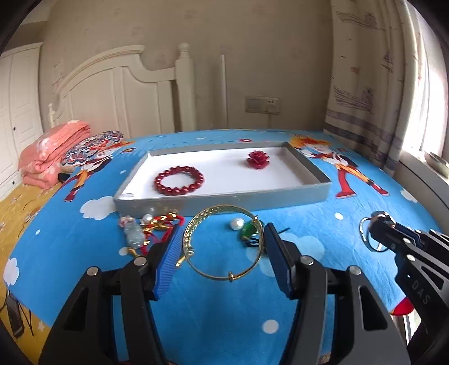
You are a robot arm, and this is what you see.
How wide is the red rose-shaped ornament at (258, 160) where the fingers would close on it in cm? 4.0 cm or so.
At what distance from the camera does the blue cartoon-print cloth at (209, 322) appear in cm? Roughly 10.4 cm.
How far off is the shallow grey tray at (130, 198) from whoever took this picture in cm? The camera is 19.0 cm from the shallow grey tray at (130, 198).
